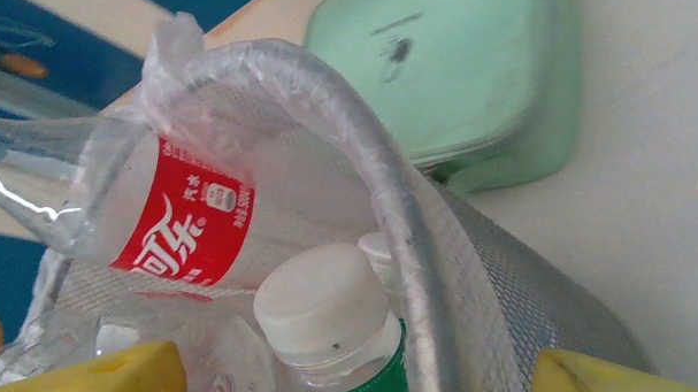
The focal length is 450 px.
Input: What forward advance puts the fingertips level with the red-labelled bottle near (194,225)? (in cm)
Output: 7.2
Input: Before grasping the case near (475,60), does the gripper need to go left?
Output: No.
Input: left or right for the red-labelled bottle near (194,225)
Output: left
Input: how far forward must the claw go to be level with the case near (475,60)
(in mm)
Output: 273
